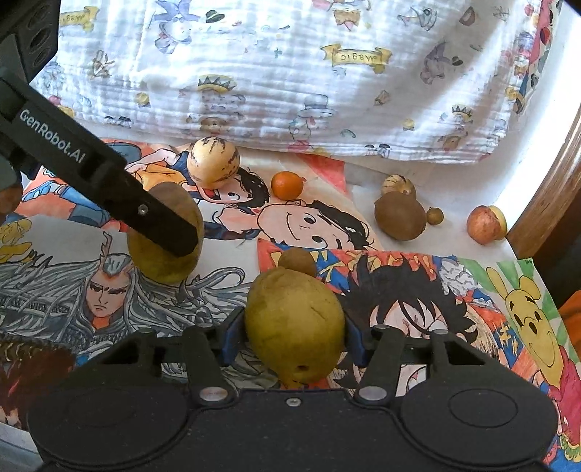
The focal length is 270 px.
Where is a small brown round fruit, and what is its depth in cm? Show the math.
Position in the image: (297, 261)
Edge pixels: (281, 254), (315, 265)
Apparent span = √((315 − 281)² + (265 − 254)²) = 36 px
Real span ≈ 2.6 cm
Distance from the camera = focal length × real span ÷ apparent span = 270 × 2.6 ÷ 36 = 19.5 cm
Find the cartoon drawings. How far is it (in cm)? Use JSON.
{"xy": [108, 297], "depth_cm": 14.0}
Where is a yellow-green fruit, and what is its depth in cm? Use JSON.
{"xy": [294, 326], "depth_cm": 10.8}
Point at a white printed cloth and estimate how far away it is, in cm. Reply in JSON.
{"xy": [291, 72], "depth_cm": 22.0}
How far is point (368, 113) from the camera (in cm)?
26.9
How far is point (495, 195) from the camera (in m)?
0.43
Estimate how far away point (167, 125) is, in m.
0.24
